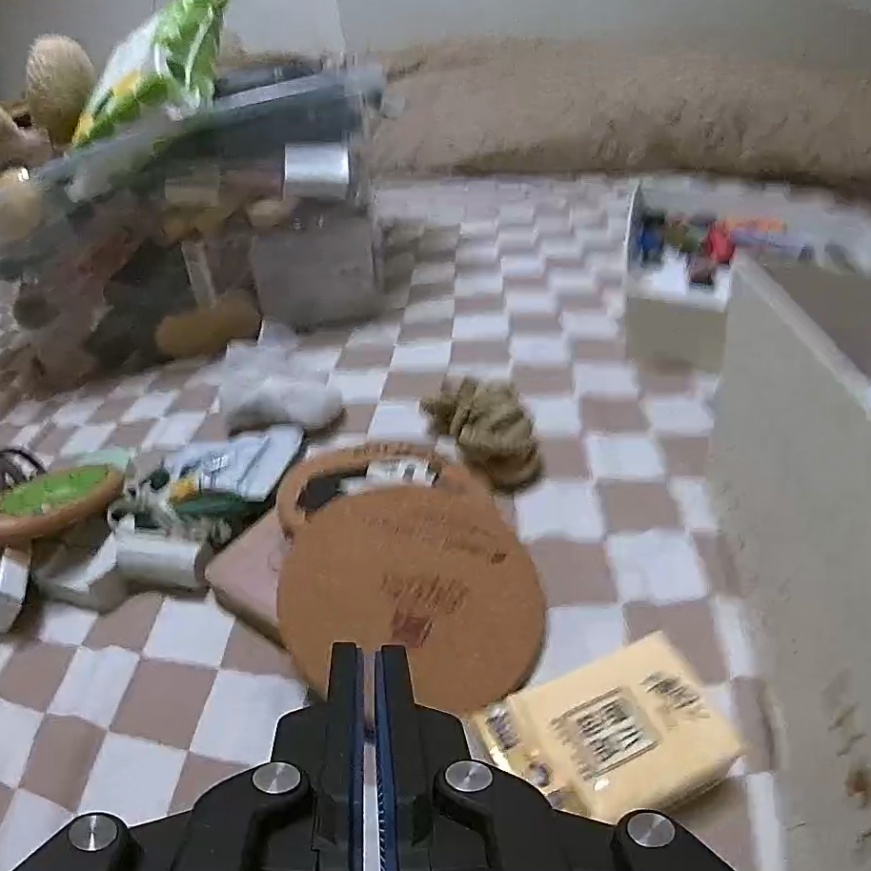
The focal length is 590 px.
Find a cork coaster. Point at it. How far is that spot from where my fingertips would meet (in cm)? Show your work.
Where the fingertips would meet: pixel (373, 673), depth ≈ 12.9 cm
Cork coaster: pixel (429, 571), depth ≈ 20.7 cm
Forward = object depth - fingertip depth = 20.7 - 12.9 = 7.8 cm
Right of the fingertips ≈ 2.0 cm
Down from the fingertips ≈ -1.5 cm
Straight-line distance = √(forward² + right² + down²) = √(7.8² + 2.0² + (-1.5)²) = 8.2 cm
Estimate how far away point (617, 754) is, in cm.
14.4
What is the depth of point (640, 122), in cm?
60.9
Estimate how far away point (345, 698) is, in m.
0.10
